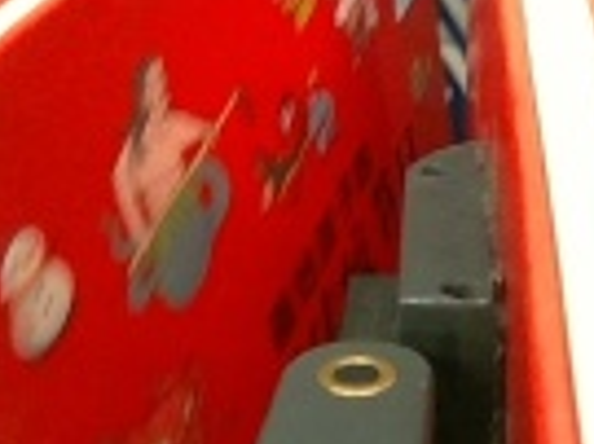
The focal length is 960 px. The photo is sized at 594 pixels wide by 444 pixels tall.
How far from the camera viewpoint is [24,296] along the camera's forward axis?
0.345ft

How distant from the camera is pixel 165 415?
0.415 ft

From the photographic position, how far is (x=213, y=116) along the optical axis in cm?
13.8

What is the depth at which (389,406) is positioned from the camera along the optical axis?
0.07 meters

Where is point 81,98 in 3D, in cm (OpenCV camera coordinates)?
(-2.4, -1.4, 11.2)

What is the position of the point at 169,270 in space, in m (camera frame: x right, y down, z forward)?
(-0.016, 0.006, 0.130)

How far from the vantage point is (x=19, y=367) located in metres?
0.10

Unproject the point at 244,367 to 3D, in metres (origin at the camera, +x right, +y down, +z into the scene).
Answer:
(-0.007, 0.021, 0.146)

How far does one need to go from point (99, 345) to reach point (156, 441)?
16mm

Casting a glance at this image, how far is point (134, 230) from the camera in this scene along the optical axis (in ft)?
0.40

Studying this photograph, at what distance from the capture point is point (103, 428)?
0.388 ft

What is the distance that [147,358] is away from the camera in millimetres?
127

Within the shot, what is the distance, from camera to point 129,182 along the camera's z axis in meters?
0.12
